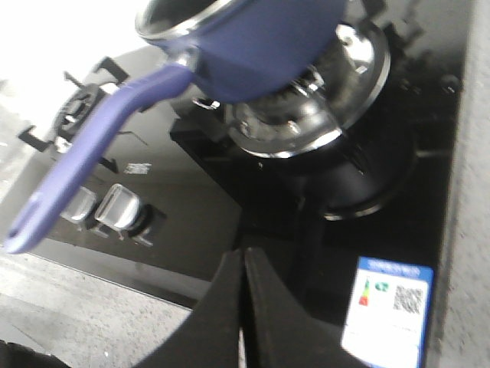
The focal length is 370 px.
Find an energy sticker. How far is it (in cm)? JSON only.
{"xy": [387, 303], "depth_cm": 23.6}
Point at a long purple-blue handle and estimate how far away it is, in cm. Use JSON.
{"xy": [85, 161], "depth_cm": 21.9}
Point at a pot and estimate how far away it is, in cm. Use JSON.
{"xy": [260, 39], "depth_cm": 25.1}
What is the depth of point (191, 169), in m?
0.430
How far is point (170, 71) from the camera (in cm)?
25.4
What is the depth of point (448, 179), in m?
0.259
